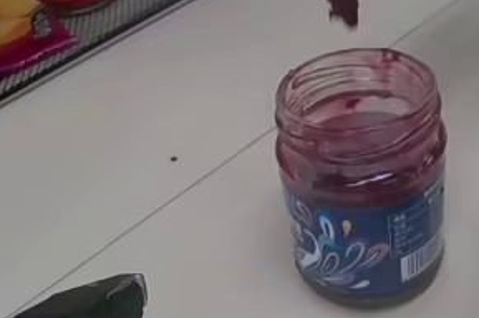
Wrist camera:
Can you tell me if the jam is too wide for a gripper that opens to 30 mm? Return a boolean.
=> True
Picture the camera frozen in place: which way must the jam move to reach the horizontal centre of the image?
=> Left.
